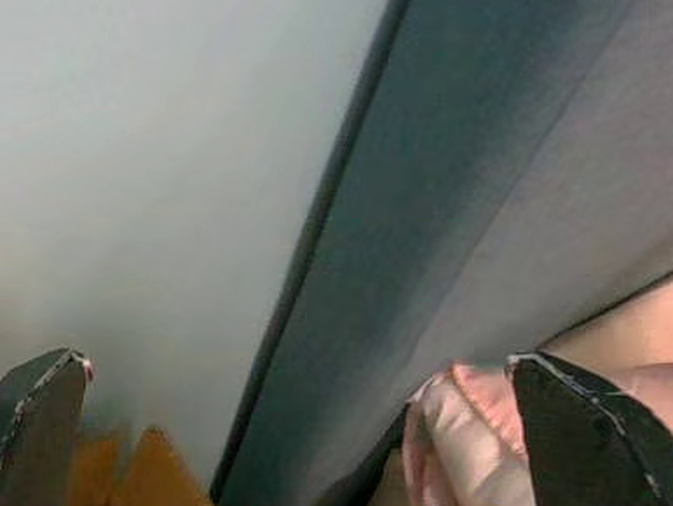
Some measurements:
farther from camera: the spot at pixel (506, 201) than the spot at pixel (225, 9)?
yes
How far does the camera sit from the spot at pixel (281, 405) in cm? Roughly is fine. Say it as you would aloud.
fifty-three centimetres
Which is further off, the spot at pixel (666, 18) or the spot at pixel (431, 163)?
the spot at pixel (431, 163)
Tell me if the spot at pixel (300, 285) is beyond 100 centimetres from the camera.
no
